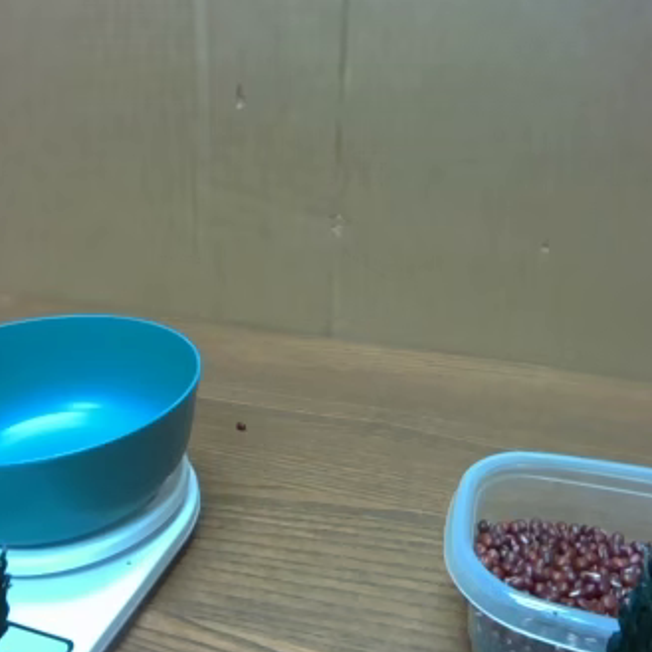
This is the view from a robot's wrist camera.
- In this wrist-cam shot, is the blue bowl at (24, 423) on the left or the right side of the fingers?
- left
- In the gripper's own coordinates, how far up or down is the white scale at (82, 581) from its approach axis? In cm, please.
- 16.0 cm down
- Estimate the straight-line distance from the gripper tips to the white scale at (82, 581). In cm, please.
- about 25.9 cm
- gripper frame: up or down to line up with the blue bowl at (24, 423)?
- down
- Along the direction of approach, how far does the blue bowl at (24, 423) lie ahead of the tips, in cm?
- about 27.1 cm
